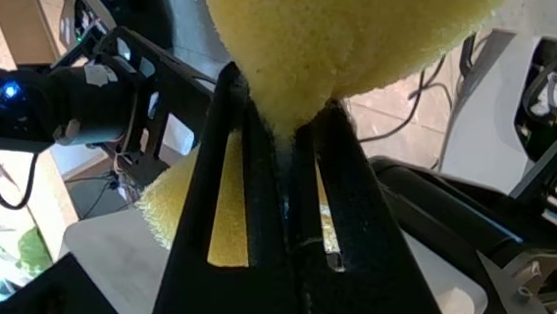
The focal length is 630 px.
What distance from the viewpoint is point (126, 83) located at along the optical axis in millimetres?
703

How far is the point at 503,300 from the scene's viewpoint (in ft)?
1.54

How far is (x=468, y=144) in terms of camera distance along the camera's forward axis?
53.13 inches

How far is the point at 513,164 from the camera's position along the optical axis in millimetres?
1280

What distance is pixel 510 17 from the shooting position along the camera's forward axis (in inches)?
12.26

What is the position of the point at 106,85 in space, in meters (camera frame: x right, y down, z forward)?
(-0.194, -0.080, 0.686)

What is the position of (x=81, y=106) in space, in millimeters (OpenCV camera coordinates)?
(-213, -55, 660)

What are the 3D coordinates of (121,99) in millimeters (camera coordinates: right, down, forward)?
(-179, -66, 695)

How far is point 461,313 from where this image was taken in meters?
0.47

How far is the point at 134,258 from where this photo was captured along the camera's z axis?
0.37m

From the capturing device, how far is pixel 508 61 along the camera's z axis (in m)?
1.18

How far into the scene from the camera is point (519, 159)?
4.140 feet
